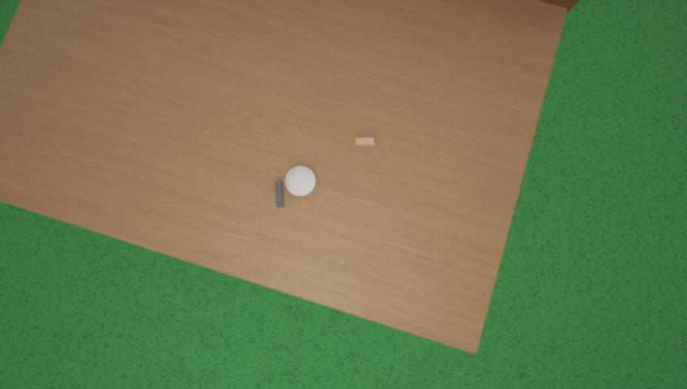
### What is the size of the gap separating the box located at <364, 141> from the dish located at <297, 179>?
0.155m.

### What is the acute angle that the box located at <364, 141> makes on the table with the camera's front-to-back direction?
90 deg.

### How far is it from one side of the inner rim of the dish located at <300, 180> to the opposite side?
0.081m.

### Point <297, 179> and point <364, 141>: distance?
0.235m.

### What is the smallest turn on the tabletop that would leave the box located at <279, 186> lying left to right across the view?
85 deg.

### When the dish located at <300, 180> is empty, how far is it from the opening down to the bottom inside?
0.014m.

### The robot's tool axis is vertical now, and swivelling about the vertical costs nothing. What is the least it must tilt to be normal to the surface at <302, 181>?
0 deg.

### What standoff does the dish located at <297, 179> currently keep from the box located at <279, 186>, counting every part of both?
0.012m.

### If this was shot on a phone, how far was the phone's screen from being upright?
84 deg.

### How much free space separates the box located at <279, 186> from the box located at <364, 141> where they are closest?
0.249m.

